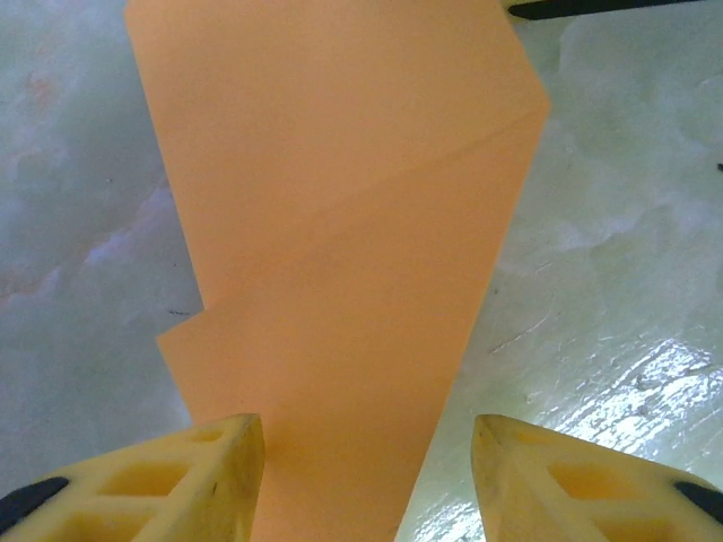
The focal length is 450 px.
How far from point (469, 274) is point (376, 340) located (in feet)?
0.103

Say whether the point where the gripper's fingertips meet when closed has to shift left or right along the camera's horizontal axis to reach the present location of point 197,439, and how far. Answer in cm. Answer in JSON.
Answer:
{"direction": "left", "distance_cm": 3.0}

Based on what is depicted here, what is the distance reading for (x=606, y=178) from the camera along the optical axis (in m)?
0.119

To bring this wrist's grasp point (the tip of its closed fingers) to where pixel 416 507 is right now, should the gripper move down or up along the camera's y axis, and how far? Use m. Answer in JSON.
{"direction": "down", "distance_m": 0.035}

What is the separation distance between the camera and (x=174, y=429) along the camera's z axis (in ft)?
0.432

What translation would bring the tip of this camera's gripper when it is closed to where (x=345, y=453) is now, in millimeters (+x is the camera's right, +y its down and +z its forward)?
(-6, 22, 29)

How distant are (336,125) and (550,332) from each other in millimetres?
84

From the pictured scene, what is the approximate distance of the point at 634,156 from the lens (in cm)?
11.8

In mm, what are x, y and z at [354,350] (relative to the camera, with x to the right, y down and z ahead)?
(-2, 23, 126)

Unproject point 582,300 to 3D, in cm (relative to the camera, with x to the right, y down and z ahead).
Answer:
(5.9, 0.8, 11.8)

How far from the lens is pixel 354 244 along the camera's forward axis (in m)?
0.128

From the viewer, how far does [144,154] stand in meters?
0.138

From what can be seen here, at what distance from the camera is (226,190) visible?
133mm

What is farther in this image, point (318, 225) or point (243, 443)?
point (318, 225)

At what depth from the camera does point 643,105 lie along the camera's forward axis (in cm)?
11.8

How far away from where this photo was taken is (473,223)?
0.123 m

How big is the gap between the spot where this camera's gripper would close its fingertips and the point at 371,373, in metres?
0.029

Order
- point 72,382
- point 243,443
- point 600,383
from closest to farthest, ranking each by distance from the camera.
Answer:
point 243,443
point 600,383
point 72,382

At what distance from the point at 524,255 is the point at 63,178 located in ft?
0.472

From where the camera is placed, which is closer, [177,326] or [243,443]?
[243,443]

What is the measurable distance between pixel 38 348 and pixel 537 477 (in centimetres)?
14.8

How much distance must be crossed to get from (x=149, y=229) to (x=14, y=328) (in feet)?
0.183

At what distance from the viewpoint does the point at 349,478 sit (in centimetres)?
12.4

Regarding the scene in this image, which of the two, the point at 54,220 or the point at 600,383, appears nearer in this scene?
the point at 600,383

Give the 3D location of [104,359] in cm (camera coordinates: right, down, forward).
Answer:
(-7.9, 2.8, 13.6)

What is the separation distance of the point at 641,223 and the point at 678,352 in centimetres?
3.5

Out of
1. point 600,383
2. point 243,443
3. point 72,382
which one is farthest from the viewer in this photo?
point 72,382
